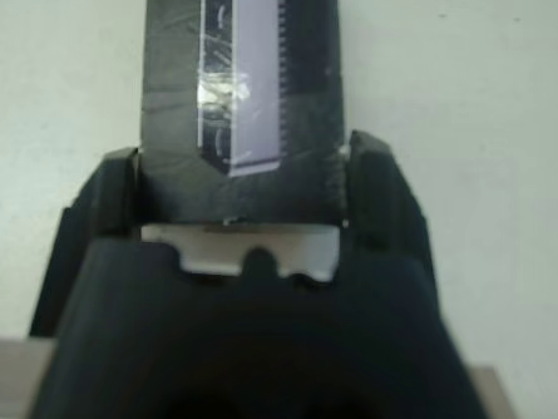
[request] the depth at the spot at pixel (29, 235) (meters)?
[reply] 0.121 meters.
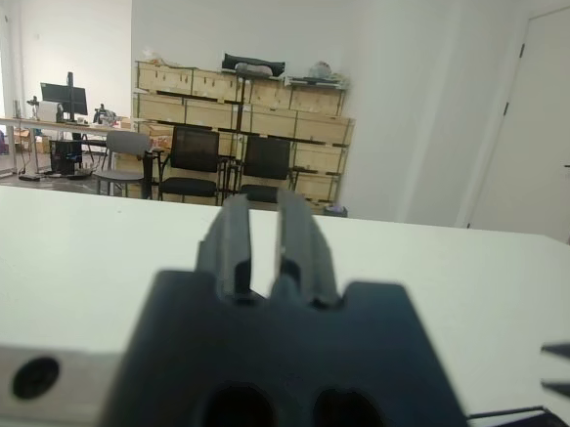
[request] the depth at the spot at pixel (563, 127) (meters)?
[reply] 2.115 meters.
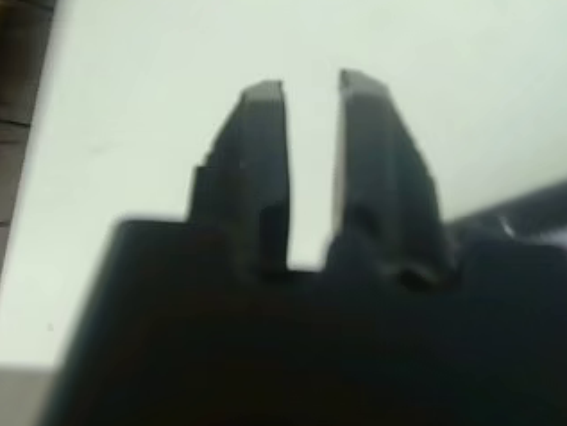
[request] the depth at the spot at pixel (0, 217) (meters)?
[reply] 2.542 meters.
